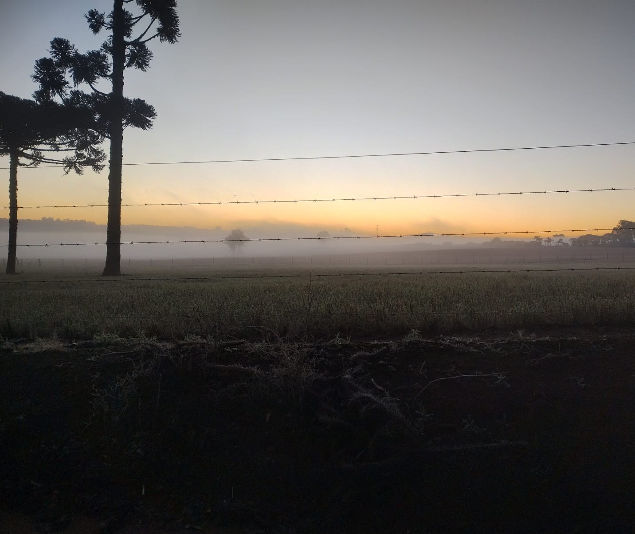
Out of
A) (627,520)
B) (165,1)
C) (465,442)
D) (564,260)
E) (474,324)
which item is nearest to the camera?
(627,520)

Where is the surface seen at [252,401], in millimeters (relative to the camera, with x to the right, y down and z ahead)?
(-673, 1396, 4266)

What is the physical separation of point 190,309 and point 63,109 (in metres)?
12.3

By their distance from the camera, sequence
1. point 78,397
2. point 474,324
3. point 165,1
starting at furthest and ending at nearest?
point 165,1 → point 474,324 → point 78,397

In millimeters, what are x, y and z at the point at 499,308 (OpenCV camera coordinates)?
(3286, 744, 7387)

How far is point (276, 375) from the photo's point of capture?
4.39m

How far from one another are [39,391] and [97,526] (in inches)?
76.6

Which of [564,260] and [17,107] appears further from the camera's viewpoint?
[564,260]

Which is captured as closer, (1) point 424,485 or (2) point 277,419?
(1) point 424,485

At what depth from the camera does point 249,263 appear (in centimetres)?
5925

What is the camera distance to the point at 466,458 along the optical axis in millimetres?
3566

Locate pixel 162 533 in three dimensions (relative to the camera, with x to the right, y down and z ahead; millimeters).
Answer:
(-1194, 2053, 3152)

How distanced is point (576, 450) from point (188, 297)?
8011 millimetres

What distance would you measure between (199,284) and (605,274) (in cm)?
1821

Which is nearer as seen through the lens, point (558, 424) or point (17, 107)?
point (558, 424)

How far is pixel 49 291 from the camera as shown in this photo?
36.6 ft

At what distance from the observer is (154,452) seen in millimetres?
3816

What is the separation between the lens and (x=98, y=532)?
3.16 metres

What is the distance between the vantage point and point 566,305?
7270 mm

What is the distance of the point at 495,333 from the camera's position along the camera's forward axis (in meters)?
6.27

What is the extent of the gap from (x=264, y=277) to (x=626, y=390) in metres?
12.4

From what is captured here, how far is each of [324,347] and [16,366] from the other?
377cm

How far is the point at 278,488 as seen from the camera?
11.4 ft
